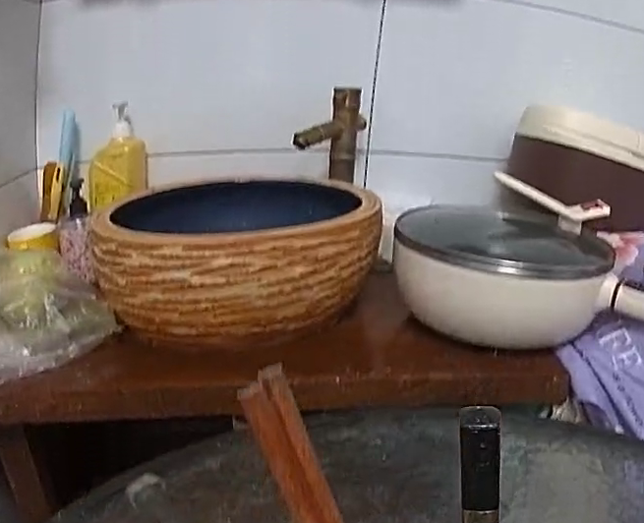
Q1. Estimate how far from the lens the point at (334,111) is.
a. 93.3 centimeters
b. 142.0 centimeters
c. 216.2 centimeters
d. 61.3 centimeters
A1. a. 93.3 centimeters

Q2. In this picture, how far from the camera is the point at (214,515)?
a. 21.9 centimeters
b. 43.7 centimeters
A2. b. 43.7 centimeters

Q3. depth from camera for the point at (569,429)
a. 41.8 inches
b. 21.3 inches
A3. b. 21.3 inches

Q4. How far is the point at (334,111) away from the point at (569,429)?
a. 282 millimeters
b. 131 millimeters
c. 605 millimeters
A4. c. 605 millimeters

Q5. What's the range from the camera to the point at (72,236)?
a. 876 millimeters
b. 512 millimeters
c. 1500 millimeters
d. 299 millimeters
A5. a. 876 millimeters

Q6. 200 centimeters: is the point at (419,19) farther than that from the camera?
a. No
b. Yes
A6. a. No

